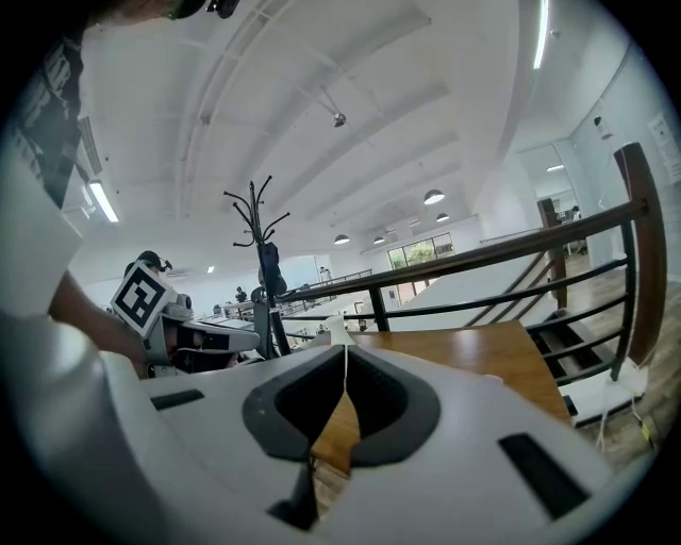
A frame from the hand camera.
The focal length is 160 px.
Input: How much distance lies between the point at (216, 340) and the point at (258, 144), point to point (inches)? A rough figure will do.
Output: 136in
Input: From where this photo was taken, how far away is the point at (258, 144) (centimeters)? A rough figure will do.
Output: 227cm
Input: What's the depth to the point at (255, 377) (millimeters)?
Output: 61mm
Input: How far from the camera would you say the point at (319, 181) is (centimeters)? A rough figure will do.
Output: 390cm
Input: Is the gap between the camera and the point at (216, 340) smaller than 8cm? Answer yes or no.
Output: no
